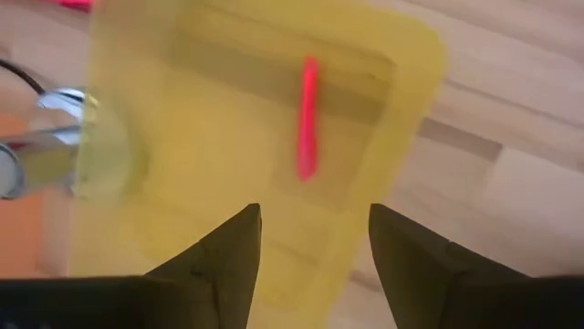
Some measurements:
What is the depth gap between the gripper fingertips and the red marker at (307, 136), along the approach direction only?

12.0 centimetres ahead.

